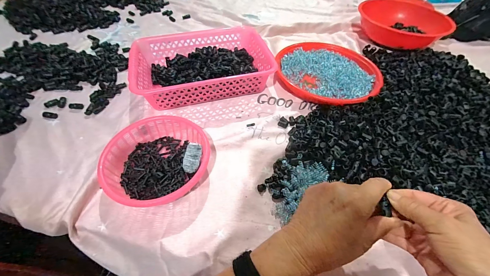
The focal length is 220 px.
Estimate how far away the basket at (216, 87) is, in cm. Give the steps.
Edge pixels: (128, 78), (275, 60)
Actual size ≈ 35.5 cm
Apparent size = √((275 − 128)² + (78 − 60)²) = 148 px
Depth = focal length × actual size ÷ apparent size = 220 × 35.5 ÷ 148 = 52.8 cm
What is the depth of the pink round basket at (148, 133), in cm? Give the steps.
Edge pixels: (98, 161), (209, 161)
Actual size ≈ 19.0 cm
Apparent size = 209 − 98 = 111 px
Depth = focal length × actual size ÷ apparent size = 220 × 19.0 ÷ 111 = 37.7 cm
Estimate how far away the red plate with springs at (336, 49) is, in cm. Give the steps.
Edge pixels: (275, 72), (383, 83)
Actual size ≈ 27.3 cm
Apparent size = √((383 − 275)² + (83 − 72)²) = 109 px
Depth = focal length × actual size ÷ apparent size = 220 × 27.3 ÷ 109 = 55.1 cm
